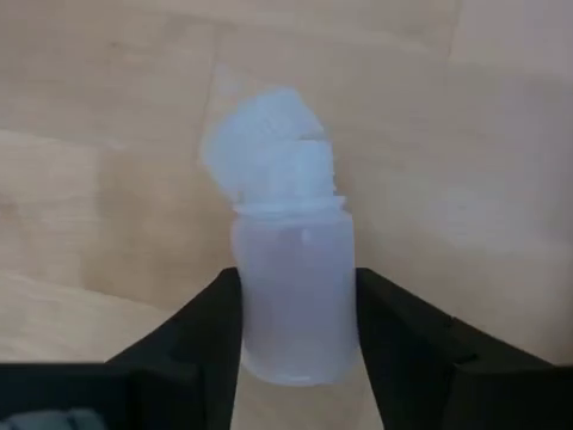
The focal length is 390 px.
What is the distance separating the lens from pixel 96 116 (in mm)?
116

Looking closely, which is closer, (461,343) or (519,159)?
(461,343)

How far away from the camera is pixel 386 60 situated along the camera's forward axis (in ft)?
0.382

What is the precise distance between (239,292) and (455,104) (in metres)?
0.083

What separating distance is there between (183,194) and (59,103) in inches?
1.91

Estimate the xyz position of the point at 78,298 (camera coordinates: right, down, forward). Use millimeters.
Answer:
(-66, 26, 118)

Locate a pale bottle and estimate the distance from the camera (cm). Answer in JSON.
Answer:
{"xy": [291, 298], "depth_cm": 9.8}

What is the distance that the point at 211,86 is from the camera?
11.6 cm

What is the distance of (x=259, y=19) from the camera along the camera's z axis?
0.379 feet

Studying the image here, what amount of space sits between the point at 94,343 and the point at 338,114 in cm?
10.4

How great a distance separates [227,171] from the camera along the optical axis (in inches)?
4.59

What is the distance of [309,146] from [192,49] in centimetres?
4.7

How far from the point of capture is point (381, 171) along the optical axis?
0.386 ft

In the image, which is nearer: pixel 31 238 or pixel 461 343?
pixel 461 343

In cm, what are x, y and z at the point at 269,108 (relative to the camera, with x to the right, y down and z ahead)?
(-0.5, -3.2, 11.6)

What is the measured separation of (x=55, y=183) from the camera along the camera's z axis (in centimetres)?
11.6

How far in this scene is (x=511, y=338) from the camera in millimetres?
120
